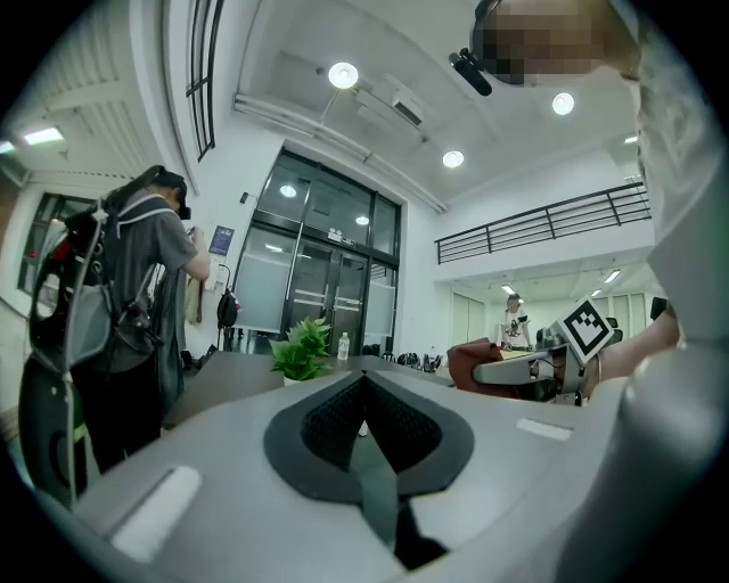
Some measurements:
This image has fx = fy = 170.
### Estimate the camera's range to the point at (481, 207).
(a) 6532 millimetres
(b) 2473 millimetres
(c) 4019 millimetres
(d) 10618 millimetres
c

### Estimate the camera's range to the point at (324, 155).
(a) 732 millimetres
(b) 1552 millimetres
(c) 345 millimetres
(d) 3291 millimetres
d

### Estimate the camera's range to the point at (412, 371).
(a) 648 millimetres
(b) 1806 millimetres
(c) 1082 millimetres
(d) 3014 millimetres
c

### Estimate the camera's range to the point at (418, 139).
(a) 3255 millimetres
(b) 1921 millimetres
a

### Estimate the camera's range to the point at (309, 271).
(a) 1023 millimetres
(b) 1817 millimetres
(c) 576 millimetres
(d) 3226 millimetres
d

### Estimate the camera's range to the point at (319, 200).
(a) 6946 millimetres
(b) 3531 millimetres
b

